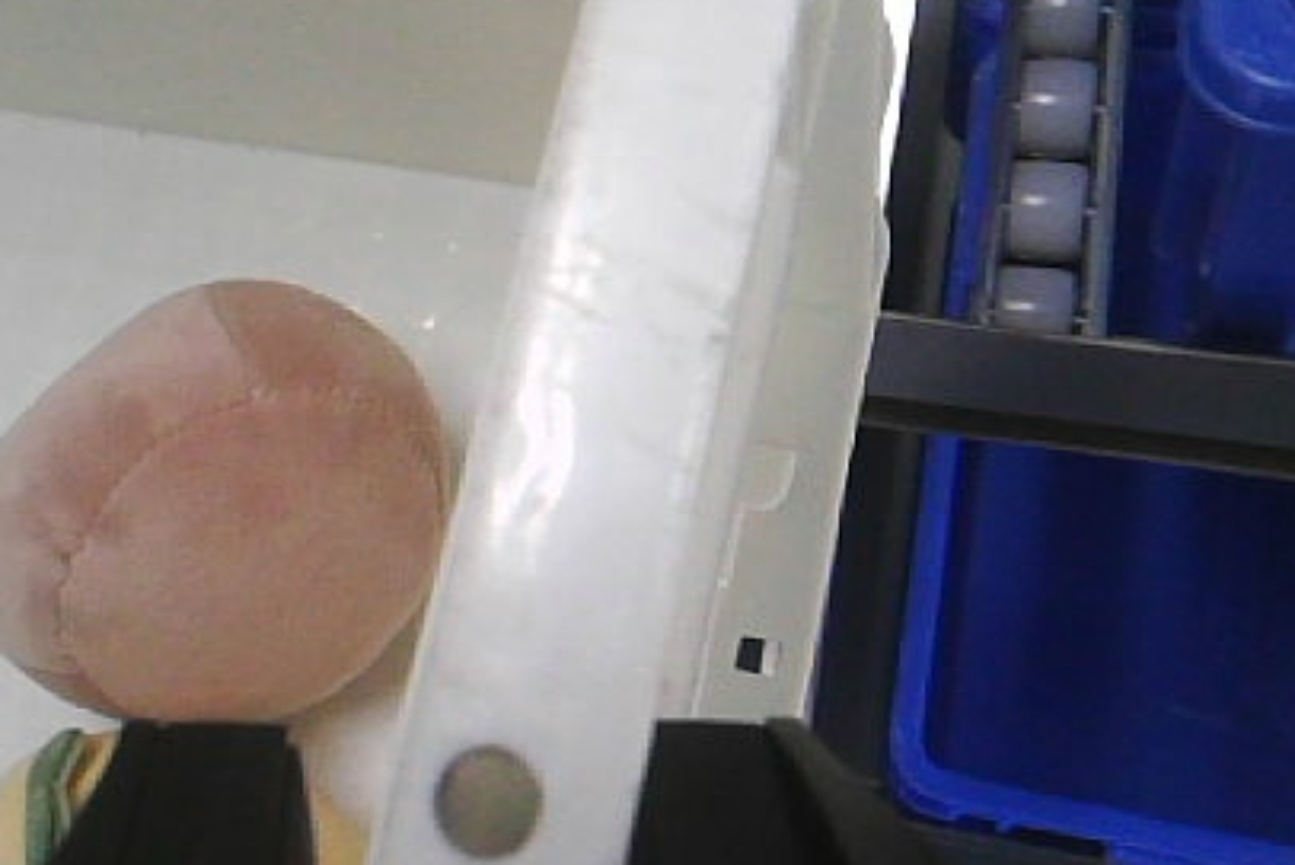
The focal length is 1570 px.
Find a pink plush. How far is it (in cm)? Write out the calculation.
Position in the image: (221, 531)
Endpoints: (49, 687), (394, 342)
Size in pixels = √((394 − 49)² + (687 − 342)²) = 488 px
Actual size ≈ 9.2 cm
Depth = focal length × actual size / size in pixels = 1570 × 9.2 / 488 = 29.6 cm
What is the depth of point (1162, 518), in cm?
88.6
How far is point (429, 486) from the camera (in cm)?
29.6
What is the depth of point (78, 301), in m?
0.37
